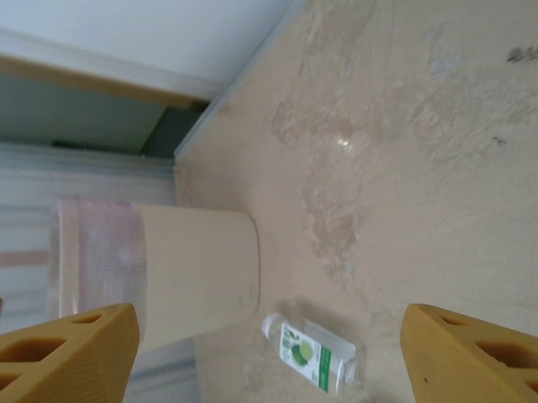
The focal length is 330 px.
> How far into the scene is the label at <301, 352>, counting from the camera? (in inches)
17.0
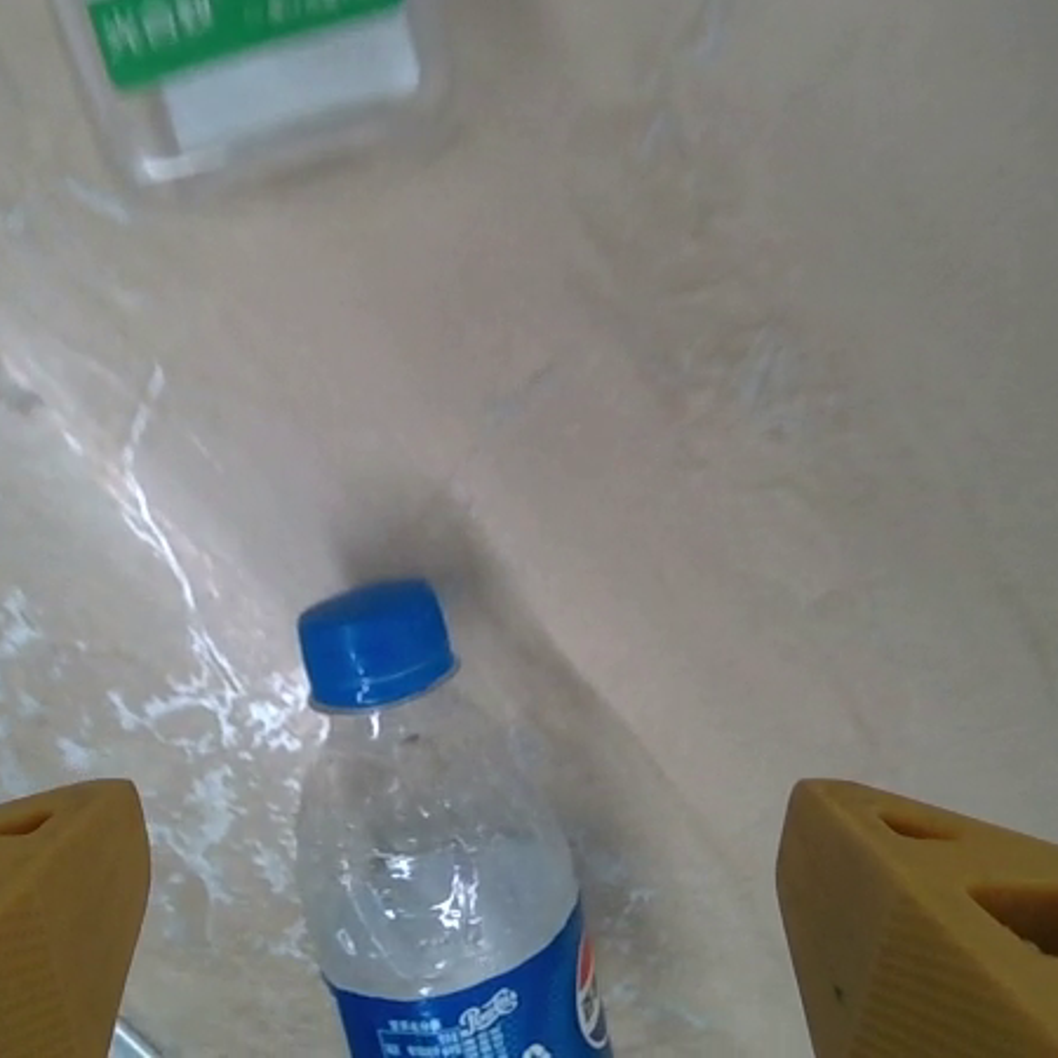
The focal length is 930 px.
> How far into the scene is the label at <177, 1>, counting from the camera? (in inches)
6.0
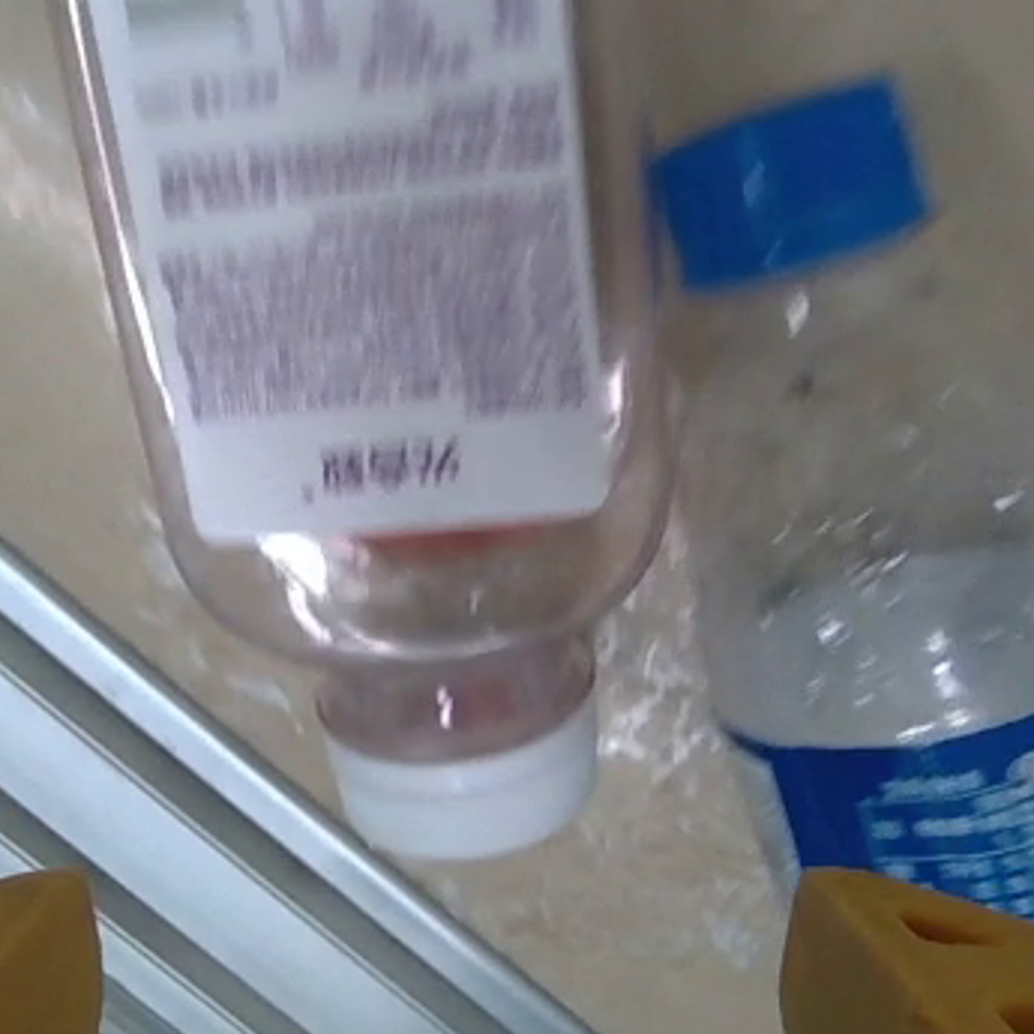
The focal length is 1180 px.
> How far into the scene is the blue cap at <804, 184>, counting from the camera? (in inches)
5.2
